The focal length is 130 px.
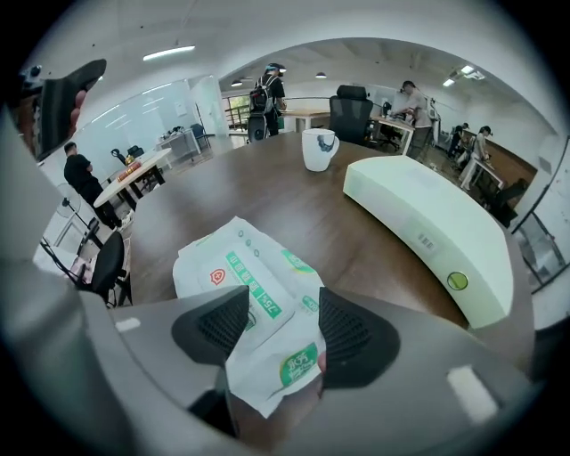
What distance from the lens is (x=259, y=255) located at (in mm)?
139

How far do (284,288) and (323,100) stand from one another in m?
3.102

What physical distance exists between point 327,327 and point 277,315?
41 millimetres

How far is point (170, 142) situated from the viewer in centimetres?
277.9

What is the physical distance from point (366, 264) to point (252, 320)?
151 mm

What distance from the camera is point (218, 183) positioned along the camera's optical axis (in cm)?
33.8

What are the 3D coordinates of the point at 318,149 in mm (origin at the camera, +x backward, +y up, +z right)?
(-280, 169, 77)

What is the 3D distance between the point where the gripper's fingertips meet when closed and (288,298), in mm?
17

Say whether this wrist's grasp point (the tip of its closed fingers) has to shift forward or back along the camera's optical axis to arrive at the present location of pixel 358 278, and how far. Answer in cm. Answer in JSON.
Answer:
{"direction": "forward", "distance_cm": 4.1}

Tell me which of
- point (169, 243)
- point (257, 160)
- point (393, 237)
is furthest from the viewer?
point (257, 160)

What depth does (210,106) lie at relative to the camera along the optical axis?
3.628 m

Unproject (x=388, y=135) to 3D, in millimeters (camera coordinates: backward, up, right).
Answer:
(-2644, 2305, 2742)

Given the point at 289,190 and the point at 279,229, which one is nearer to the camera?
the point at 279,229

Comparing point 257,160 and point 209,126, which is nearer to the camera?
point 257,160

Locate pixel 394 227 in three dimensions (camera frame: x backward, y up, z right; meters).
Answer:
(-0.172, -0.006, 0.166)

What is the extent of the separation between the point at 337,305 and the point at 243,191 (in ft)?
0.939

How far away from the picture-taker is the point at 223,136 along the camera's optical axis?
14.713 ft

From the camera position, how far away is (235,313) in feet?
0.247

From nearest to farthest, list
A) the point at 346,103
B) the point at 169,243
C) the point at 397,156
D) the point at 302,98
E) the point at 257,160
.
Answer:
the point at 169,243, the point at 397,156, the point at 257,160, the point at 346,103, the point at 302,98

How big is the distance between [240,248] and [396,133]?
14.506 feet

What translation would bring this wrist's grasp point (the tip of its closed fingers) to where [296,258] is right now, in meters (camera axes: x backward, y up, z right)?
(-0.029, 0.017, 0.019)

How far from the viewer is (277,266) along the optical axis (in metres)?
0.129

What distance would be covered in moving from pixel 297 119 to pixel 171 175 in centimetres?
329.7

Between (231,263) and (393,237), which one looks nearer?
(231,263)

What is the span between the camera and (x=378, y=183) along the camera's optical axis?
172 millimetres

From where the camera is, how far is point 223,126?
4070 mm

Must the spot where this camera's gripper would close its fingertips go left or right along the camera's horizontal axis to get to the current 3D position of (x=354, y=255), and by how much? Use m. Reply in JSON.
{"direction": "right", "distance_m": 0.102}
